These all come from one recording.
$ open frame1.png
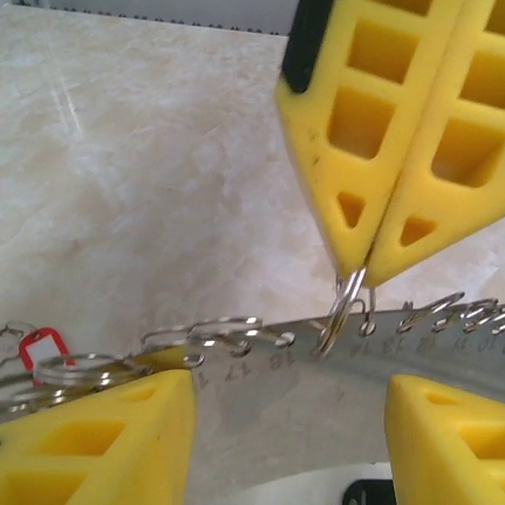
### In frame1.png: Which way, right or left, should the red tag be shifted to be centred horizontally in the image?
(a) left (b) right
(b)

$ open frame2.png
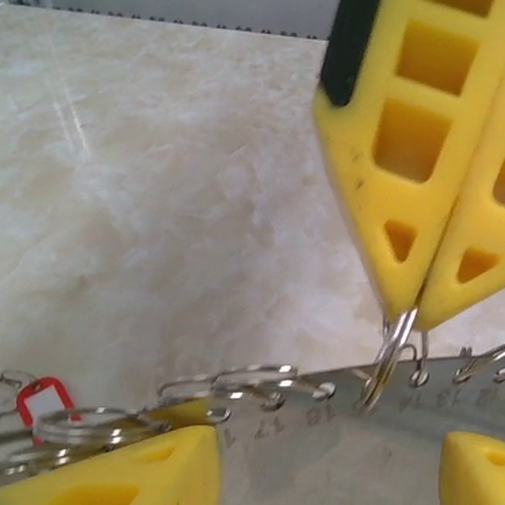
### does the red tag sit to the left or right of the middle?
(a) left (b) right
(a)

